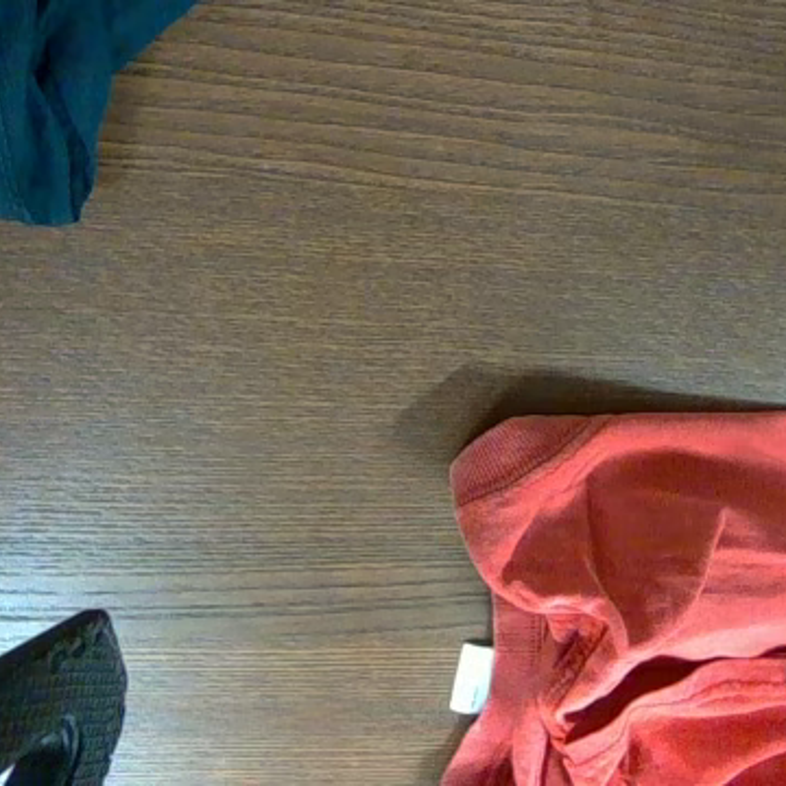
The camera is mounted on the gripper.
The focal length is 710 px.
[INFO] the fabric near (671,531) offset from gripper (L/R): right 2.7 inches
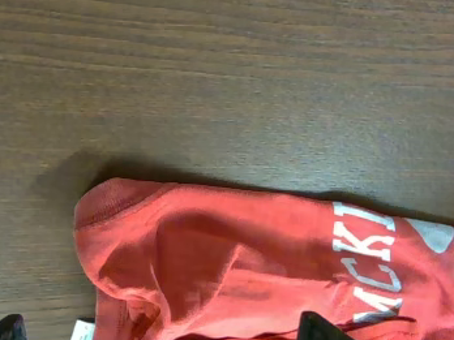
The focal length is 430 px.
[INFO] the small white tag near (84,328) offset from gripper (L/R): left 2.1 inches
